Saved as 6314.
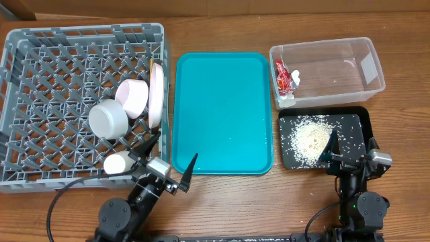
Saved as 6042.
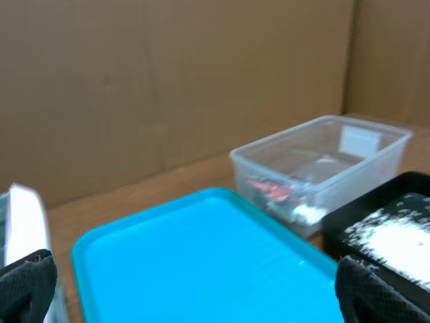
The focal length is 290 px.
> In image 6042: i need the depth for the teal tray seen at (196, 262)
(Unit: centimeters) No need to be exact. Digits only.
42
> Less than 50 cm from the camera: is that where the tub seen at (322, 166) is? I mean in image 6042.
no
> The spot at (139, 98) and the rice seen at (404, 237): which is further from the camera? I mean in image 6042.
spot at (139, 98)
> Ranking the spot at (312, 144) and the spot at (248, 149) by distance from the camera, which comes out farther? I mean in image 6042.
spot at (312, 144)
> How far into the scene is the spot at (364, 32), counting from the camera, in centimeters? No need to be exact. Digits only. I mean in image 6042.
93
